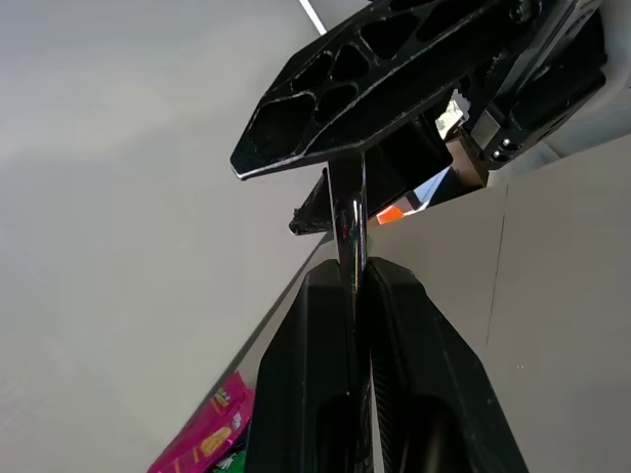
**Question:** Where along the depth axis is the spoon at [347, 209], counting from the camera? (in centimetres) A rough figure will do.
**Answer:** 9 centimetres

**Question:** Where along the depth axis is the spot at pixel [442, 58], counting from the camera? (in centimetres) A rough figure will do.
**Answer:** 8 centimetres

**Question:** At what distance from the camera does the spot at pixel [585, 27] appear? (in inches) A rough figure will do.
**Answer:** 4 inches

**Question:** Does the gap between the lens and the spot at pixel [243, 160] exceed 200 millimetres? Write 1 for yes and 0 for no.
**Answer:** 0

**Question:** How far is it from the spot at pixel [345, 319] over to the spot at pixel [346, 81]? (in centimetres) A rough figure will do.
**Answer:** 4 centimetres

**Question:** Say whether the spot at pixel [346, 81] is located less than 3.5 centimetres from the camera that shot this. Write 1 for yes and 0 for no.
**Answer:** 0

